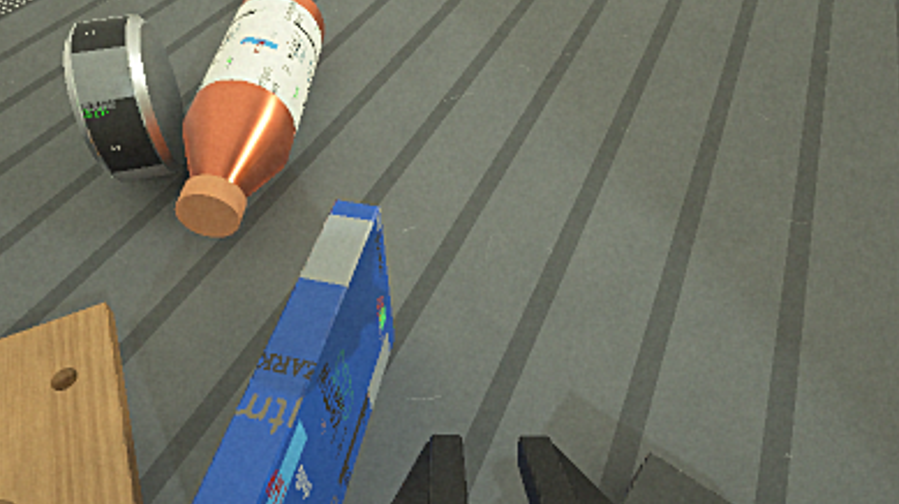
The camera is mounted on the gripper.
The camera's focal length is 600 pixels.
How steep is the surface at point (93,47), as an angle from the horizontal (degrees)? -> 17
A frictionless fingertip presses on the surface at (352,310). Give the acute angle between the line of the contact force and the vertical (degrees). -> 90
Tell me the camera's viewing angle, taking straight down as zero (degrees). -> 40
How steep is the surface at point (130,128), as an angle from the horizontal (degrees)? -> 75
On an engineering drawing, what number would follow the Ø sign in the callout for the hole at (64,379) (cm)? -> 1.1
